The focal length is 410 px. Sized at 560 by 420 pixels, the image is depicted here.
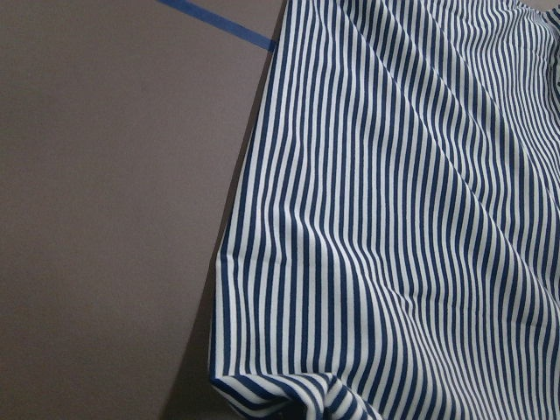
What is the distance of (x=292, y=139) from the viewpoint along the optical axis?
0.776ft

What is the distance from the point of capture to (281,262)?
20.6 centimetres

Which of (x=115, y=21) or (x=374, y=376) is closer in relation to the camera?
(x=374, y=376)

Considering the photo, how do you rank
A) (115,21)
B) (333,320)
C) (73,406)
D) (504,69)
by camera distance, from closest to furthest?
(73,406) < (333,320) < (115,21) < (504,69)

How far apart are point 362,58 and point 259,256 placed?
0.169m

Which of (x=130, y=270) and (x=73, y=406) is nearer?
(x=73, y=406)

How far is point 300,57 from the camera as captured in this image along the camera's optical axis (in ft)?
0.874

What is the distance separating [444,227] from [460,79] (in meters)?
0.128

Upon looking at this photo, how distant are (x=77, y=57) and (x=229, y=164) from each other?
0.094 m

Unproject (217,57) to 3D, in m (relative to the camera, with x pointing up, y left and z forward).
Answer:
(0.092, 0.037, 0.242)

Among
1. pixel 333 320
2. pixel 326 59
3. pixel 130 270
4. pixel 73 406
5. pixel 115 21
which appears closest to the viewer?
pixel 73 406

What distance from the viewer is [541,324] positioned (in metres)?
0.257

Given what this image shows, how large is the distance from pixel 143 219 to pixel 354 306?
0.113 m

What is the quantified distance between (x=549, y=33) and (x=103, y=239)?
46.1 cm

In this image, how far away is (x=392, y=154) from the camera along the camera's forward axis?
0.868 ft

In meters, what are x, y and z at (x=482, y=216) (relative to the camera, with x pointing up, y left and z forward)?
(-0.003, -0.132, 0.265)

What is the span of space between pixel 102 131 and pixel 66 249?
6.1 cm

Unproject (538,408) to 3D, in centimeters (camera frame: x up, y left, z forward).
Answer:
(-11.5, -15.1, 23.7)

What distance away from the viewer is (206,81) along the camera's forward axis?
0.233 m

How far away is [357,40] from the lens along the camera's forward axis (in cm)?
29.1

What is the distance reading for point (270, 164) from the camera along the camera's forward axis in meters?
0.224

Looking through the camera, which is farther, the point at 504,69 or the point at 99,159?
the point at 504,69

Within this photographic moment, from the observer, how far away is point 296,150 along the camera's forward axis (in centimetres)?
23.5
